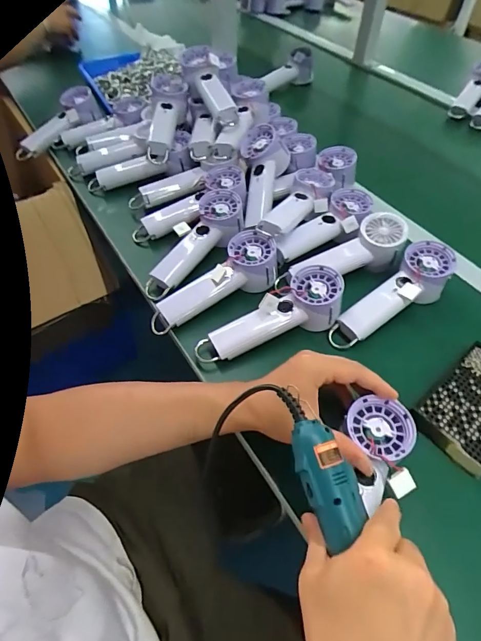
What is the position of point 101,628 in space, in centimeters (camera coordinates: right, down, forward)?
(-12.5, 27.7, 35.5)

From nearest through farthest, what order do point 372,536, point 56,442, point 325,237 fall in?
point 372,536 < point 56,442 < point 325,237

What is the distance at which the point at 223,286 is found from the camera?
0.518m

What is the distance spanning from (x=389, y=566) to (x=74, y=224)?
0.690m

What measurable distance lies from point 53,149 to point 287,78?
615 millimetres

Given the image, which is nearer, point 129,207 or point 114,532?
point 114,532

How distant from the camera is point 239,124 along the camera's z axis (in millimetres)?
648

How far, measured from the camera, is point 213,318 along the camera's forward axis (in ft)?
1.665

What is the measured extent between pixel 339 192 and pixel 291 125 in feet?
0.685

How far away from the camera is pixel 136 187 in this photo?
0.660 meters

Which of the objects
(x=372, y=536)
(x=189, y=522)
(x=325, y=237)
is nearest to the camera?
(x=372, y=536)

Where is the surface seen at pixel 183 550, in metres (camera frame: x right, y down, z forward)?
(-0.075, 0.304, 0.522)

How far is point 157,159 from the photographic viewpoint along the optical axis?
25.96 inches

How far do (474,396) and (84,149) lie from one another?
735mm

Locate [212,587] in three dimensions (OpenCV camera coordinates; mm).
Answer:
(-36, 339, 501)

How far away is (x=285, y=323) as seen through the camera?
1.577ft

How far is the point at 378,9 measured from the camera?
3.501ft

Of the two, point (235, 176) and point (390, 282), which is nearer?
point (390, 282)

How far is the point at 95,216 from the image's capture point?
0.666 m

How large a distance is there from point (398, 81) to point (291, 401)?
42.58 inches

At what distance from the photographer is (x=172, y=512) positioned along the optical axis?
0.543 metres

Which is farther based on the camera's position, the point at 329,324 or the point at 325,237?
the point at 325,237

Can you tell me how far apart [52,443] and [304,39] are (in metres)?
1.445
